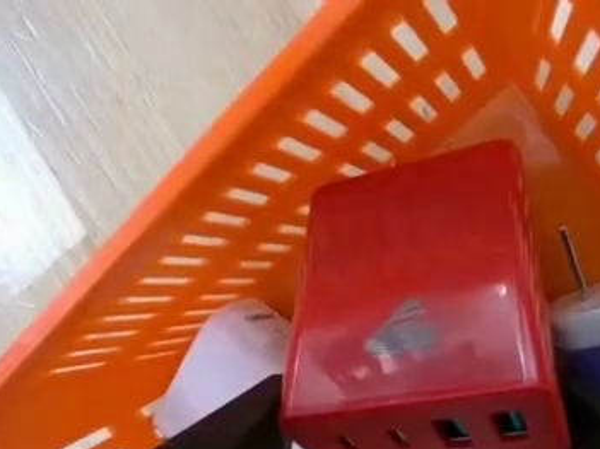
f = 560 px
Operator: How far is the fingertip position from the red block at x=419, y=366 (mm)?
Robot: 29 mm
